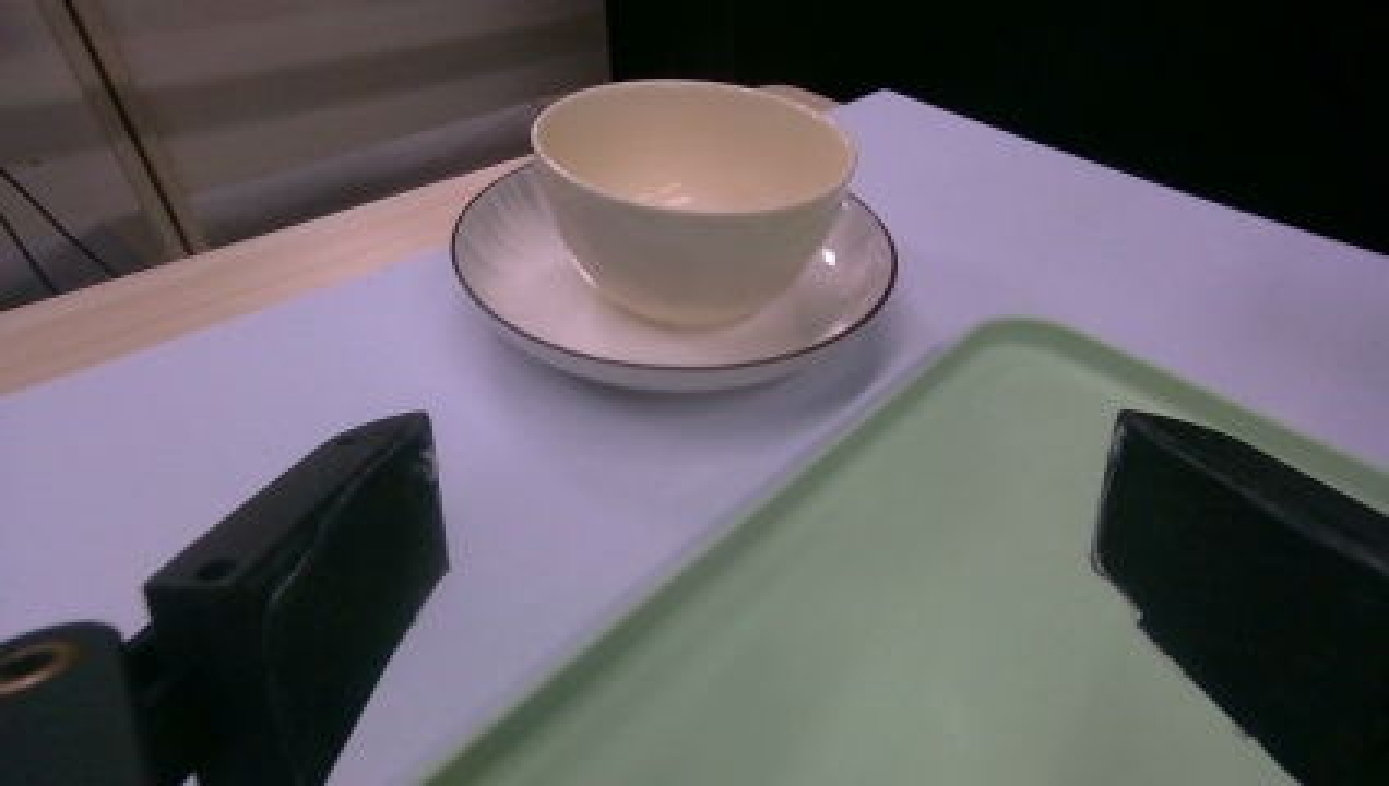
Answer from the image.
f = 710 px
Input: Does the bowl @ (696,171) measure less than 5 cm from side to side? Reply YES or NO.
Output: NO
Input: Estimate the distance from the camera to the bowl @ (696,171).
Output: The distance from the camera to the bowl @ (696,171) is 32.4 cm.
Input: How far is the plate @ (565,325) away from the bowl @ (696,171)?
Output: The plate @ (565,325) and the bowl @ (696,171) sit about 9.8 cm from each other.
